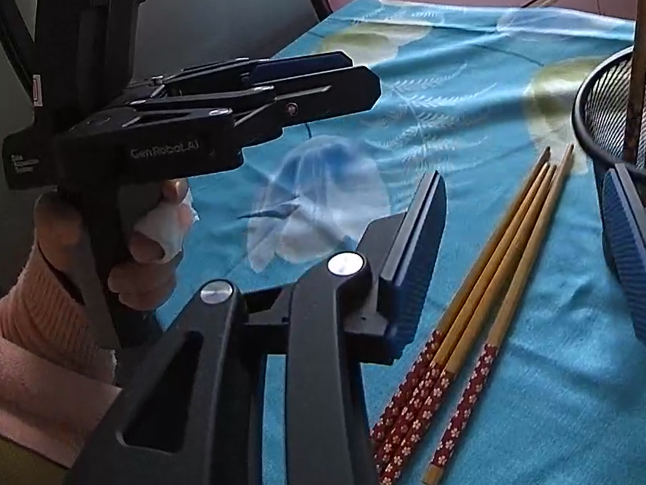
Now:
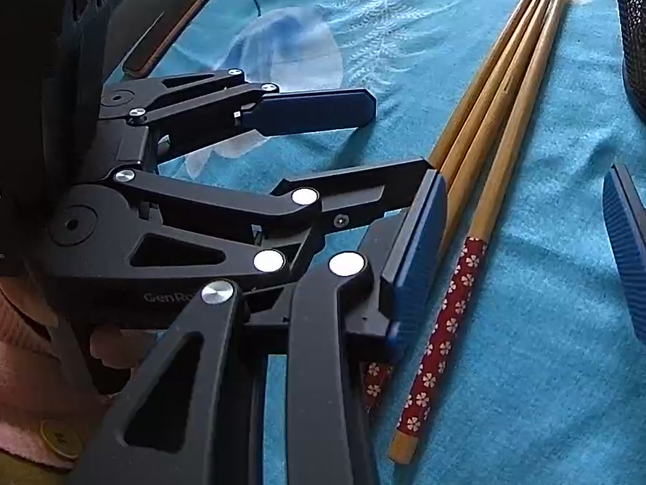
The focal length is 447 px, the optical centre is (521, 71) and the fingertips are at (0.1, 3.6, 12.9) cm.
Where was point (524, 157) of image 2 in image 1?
[527, 292]
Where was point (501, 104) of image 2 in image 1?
[514, 253]
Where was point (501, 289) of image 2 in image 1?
[506, 377]
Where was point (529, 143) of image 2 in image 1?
[532, 282]
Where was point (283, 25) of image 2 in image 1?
[334, 153]
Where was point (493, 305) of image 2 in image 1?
[500, 387]
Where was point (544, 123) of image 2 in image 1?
[542, 268]
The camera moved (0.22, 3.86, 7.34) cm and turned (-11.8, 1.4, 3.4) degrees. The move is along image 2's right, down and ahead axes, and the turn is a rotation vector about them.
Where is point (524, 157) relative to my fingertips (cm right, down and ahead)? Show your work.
In image 1: (527, 292)
Lens distortion: too large to triangulate
Estimated depth ≈ 16.4 cm
Right of the camera = (x − centre x) × depth / focal length = (524 − 521) × 16.4 / 447 = 0.1 cm
Down from the camera = (y − centre y) × depth / focal length = (157 − 71) × 16.4 / 447 = 3.2 cm
From the fingertips = (right, down, depth) − fingertips = (0.1, 3.2, 16.4) − (0.1, 3.6, 12.9) = (0.0, -0.4, 3.5) cm
Between the fingers? no
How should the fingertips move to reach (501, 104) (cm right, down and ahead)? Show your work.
In image 1: (514, 253)
Lens distortion: too large to triangulate
Estimated depth ≈ 17.9 cm
Right of the camera = (x − centre x) × depth / focal length = (501 − 521) × 17.9 / 447 = -0.8 cm
Down from the camera = (y − centre y) × depth / focal length = (104 − 71) × 17.9 / 447 = 1.3 cm
From the fingertips = (right, down, depth) − fingertips = (-0.8, 1.3, 17.9) − (0.1, 3.6, 12.9) = (-0.9, -2.3, 5.0) cm
Between the fingers? no
